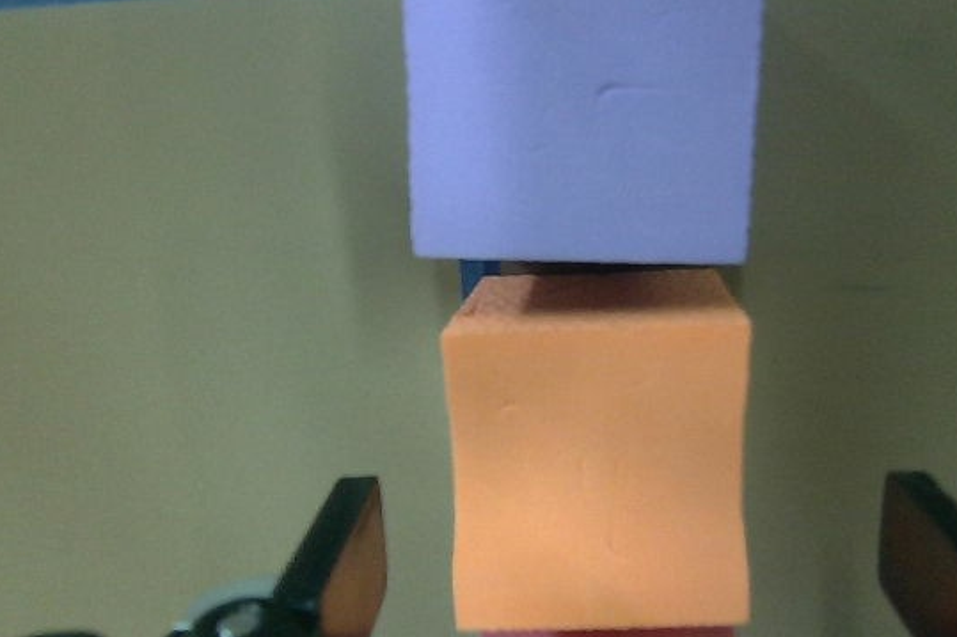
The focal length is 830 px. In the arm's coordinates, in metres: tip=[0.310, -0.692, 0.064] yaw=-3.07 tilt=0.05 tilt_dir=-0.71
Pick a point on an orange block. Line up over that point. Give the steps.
Orange block: at (595, 456)
Spot straight below the gripper: (631, 494)
Offset right in the picture ~ -0.006 m
Offset up in the picture ~ 0.009 m
Picture right, in the arm's axes = (cos(yaw), sin(yaw)) = (cos(-3.07), sin(-3.07)) = (-0.997, -0.072)
Picture up, in the arm's axes = (-sin(yaw), cos(yaw)) = (0.072, -0.997)
Move = offset right * picture right + offset up * picture up = -0.006 * (-0.997, -0.072) + 0.009 * (0.072, -0.997) = (0.007, -0.009) m
New position = tip + move = (0.310, -0.692) + (0.007, -0.009) = (0.317, -0.701) m
Length of the move = sqrt(0.007**2 + (-0.009)**2) = 0.011 m
Already lined up (within 0.02 m)? 0.011 < 0.02, so yes
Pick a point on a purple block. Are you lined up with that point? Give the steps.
Purple block: at (586, 84)
Spot straight below the gripper: (631, 494)
Offset right in the picture ~ -0.007 m
Offset up in the picture ~ 0.077 m
Picture right, in the arm's axes = (cos(yaw), sin(yaw)) = (cos(-3.07), sin(-3.07)) = (-0.997, -0.072)
Picture up, in the arm's axes = (-sin(yaw), cos(yaw)) = (0.072, -0.997)
Move = offset right * picture right + offset up * picture up = -0.007 * (-0.997, -0.072) + 0.077 * (0.072, -0.997) = (0.013, -0.076) m
New position = tip + move = (0.310, -0.692) + (0.013, -0.076) = (0.323, -0.768) m
Length of the move = sqrt(0.013**2 + (-0.076)**2) = 0.077 m
Lined up (within 0.02 m)? 0.077 >= 0.02, so no
